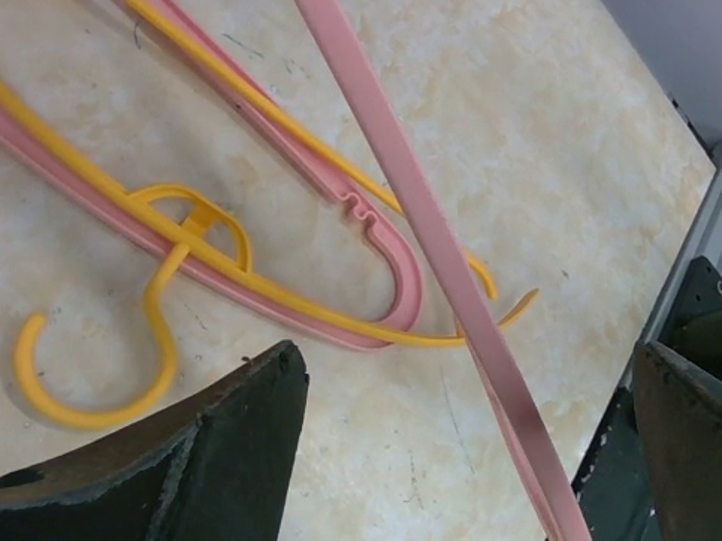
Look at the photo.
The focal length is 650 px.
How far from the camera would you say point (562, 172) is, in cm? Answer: I'd say 48.8 centimeters.
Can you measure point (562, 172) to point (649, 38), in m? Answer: About 0.283 meters, straight-line.
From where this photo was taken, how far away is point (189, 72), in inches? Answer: Maybe 13.9 inches.
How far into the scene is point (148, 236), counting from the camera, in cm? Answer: The depth is 31.3 centimeters.
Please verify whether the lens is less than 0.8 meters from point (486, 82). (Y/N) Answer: Y.
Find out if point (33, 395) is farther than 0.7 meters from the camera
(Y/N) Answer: N.
